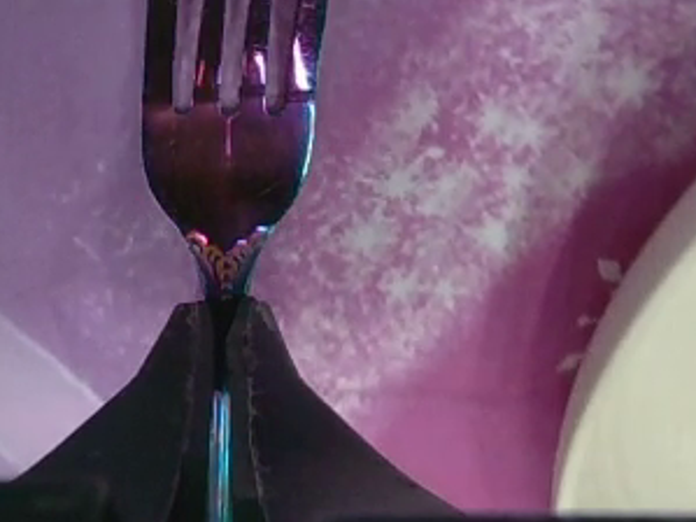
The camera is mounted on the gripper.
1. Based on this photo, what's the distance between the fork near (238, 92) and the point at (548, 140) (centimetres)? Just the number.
5.1
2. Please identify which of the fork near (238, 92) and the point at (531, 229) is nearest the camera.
fork near (238, 92)
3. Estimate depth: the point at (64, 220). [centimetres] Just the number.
14.0
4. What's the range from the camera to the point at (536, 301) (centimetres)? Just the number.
16.4
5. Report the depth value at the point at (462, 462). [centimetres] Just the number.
18.6
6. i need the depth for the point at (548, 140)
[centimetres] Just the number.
14.8
